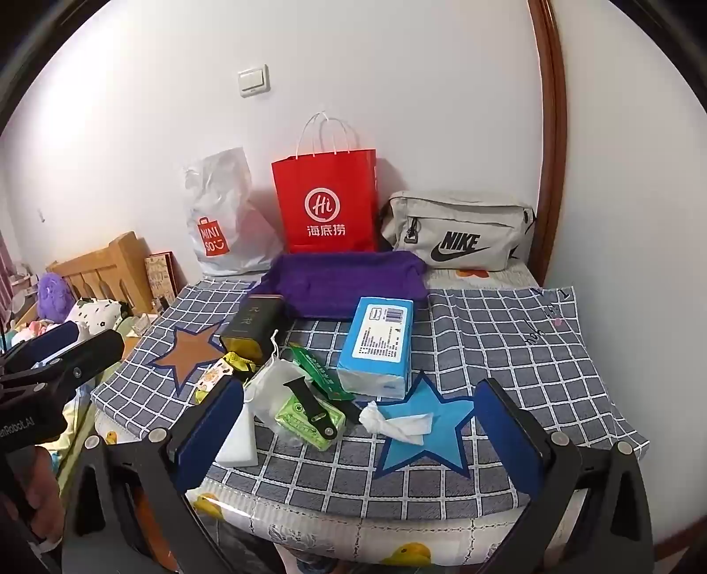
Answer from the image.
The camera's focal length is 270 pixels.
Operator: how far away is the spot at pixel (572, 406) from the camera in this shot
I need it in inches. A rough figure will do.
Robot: 11 in
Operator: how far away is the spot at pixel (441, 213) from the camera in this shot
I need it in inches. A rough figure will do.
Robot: 23 in
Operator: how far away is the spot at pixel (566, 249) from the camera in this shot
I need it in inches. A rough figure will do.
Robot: 23 in
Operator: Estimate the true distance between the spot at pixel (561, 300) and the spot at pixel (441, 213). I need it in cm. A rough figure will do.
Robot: 35 cm
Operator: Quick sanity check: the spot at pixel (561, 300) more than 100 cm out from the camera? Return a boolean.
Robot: False
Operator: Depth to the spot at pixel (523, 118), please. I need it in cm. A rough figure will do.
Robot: 51 cm
